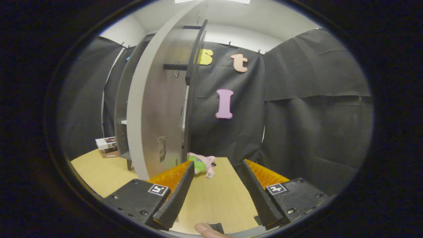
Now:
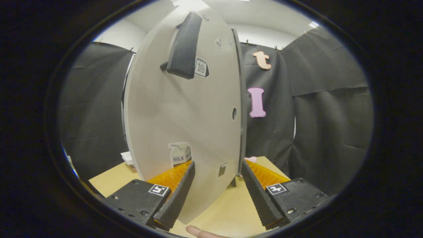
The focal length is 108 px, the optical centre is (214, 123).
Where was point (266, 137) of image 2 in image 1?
[231, 139]
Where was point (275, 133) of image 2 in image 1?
[241, 136]
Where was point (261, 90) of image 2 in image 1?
[231, 92]
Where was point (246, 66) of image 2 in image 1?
[219, 68]
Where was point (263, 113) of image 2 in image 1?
[229, 115]
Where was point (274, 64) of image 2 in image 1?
[251, 68]
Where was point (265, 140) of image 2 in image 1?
[230, 142]
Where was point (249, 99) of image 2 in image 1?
[217, 100]
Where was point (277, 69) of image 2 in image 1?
[253, 73]
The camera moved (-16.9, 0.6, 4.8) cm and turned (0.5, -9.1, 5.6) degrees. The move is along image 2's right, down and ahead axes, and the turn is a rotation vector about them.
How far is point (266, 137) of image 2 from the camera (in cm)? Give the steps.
Same point in image 1: (231, 139)
Lens distortion: too large to triangulate
Depth by eye ~ 104.8 cm
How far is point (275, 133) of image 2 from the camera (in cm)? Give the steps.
Same point in image 1: (241, 136)
Lens distortion: too large to triangulate
Depth by eye ~ 103.1 cm
